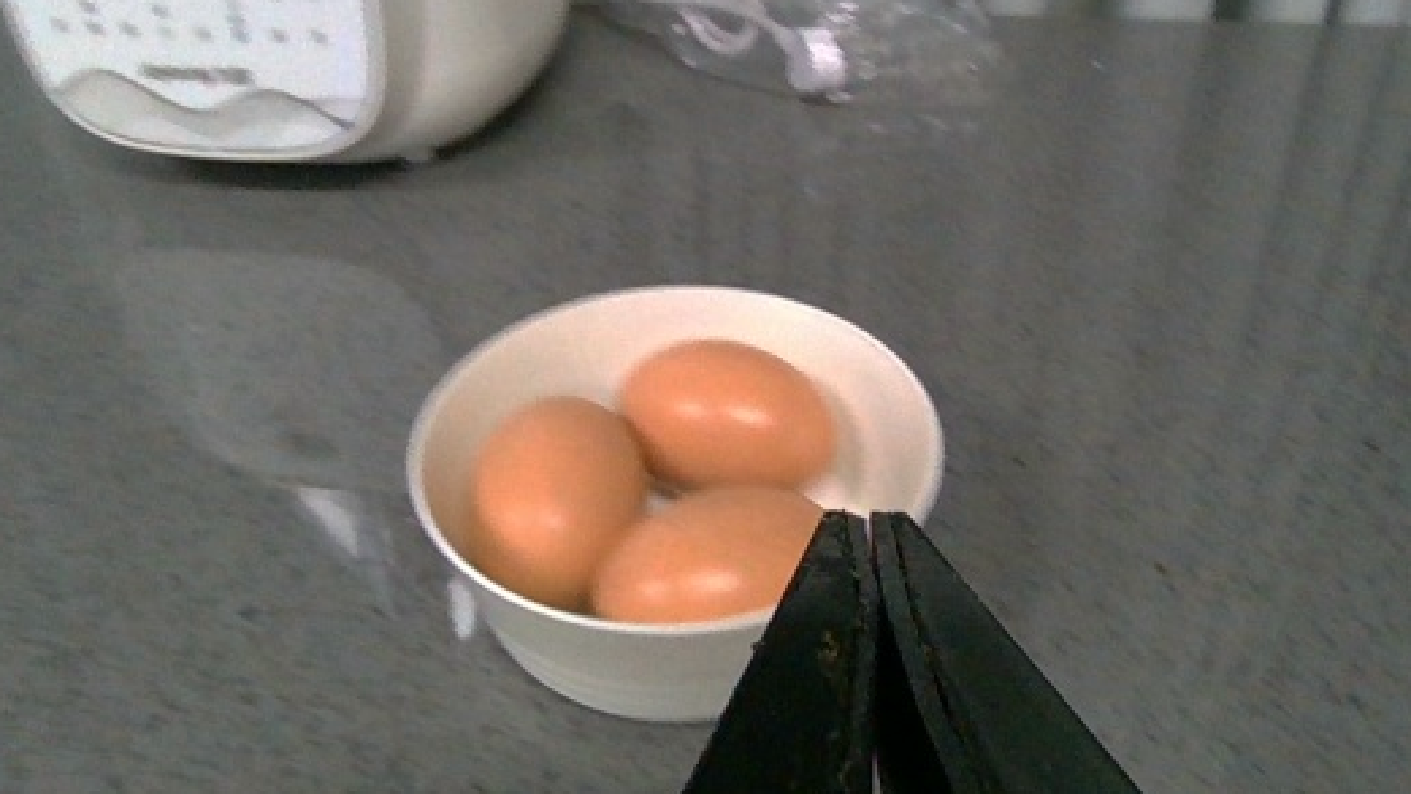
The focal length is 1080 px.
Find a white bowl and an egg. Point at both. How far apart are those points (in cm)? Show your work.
White bowl: at (651, 673), depth ~ 20.9 cm
Egg: at (724, 415), depth ~ 26.2 cm
Gap in the image plane ~ 4.6 cm
Depth gap = 26.2 - 20.9 = 5.3 cm
Distance = sqrt(gap in the image plane**2 + depth gap**2) = sqrt(4.6**2 + 5.3**2) = 7.0 cm
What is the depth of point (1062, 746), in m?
0.069
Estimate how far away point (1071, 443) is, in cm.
31.3
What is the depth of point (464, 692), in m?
0.240
